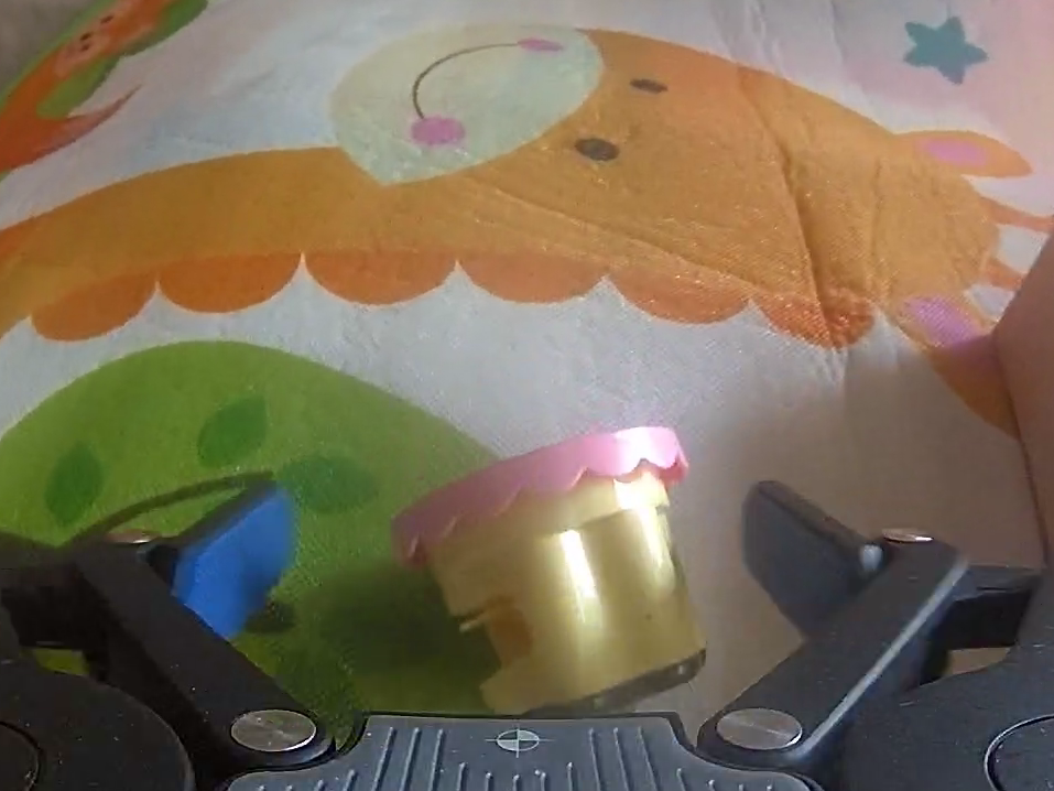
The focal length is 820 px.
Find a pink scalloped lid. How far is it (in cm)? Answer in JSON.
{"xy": [550, 478], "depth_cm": 12.7}
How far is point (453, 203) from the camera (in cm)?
24.9
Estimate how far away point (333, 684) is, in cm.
14.6
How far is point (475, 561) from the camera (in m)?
0.13
